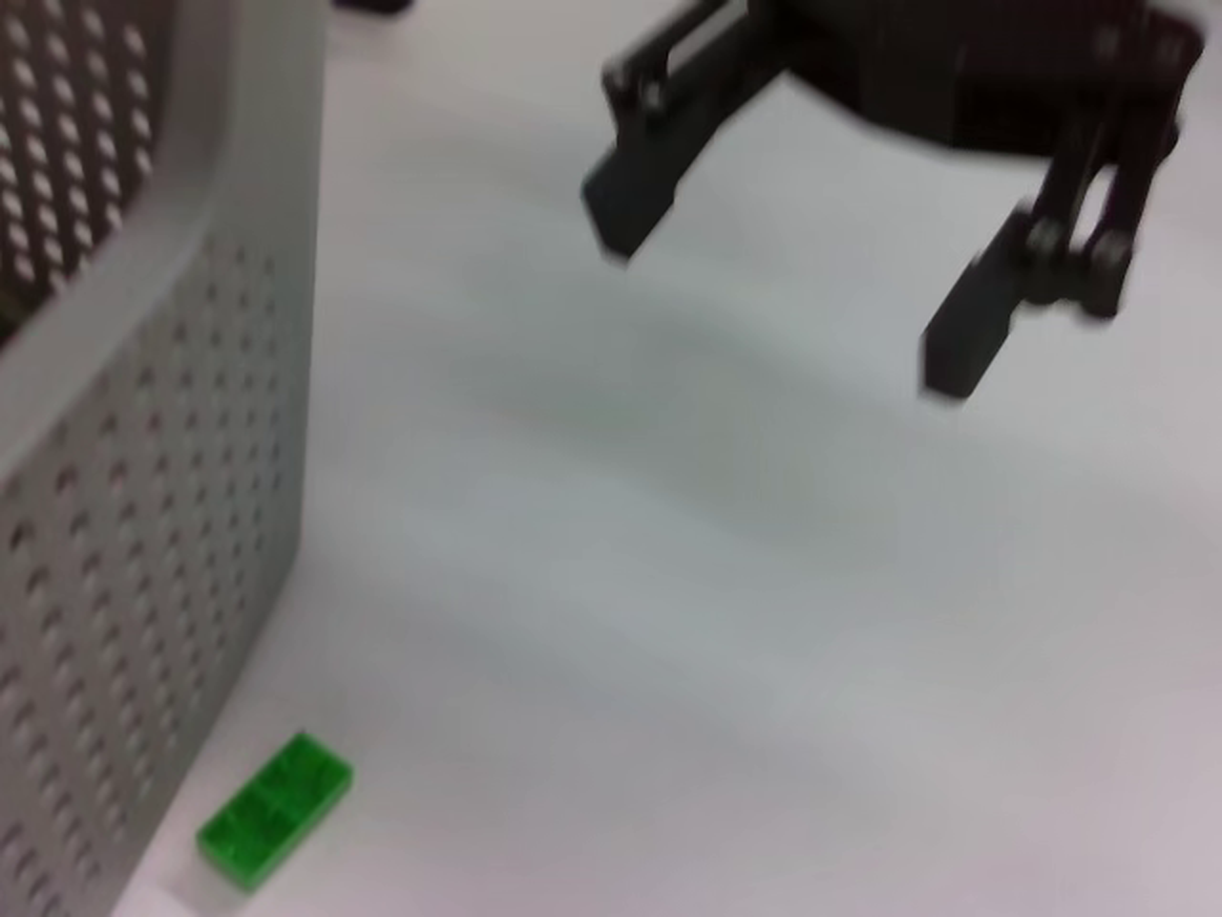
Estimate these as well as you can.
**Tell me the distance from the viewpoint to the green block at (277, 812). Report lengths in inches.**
10 inches

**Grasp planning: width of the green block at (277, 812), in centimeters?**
2 centimeters

